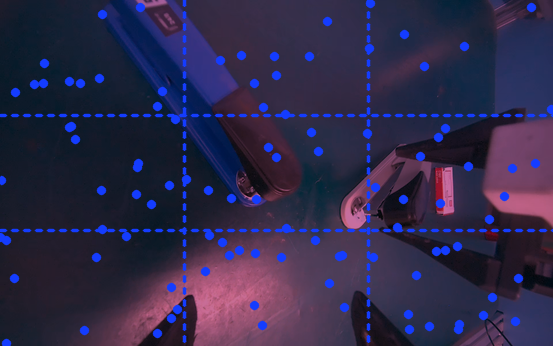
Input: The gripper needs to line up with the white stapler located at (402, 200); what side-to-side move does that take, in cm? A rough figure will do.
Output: About 12 cm to the right.
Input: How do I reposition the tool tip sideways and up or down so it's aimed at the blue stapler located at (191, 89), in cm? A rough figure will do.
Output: 4 cm to the left and 9 cm up, then it's aligned.
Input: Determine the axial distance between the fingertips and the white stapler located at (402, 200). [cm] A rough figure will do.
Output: 8 cm forward.
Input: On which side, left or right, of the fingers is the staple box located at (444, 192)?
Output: I'd say right.
